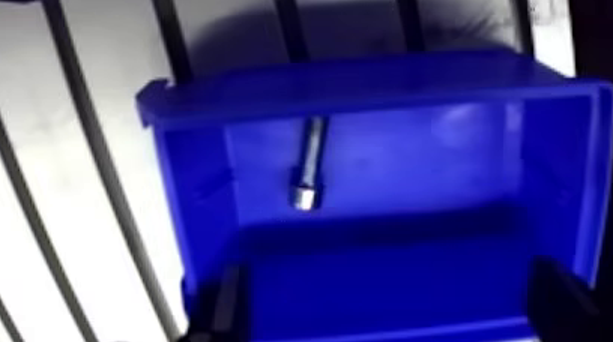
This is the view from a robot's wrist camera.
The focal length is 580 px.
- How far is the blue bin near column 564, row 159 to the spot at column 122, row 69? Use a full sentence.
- The vector from the blue bin near column 564, row 159 to the spot at column 122, row 69 has a length of 18.9 cm.
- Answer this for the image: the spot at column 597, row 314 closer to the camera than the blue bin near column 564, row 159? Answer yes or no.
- Yes.
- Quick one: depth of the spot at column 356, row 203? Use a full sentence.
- The estimated depth of the spot at column 356, row 203 from the camera is 26.9 cm.
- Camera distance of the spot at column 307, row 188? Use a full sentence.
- The spot at column 307, row 188 is at a depth of 24.8 cm.
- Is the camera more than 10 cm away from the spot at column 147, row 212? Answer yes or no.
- Yes.
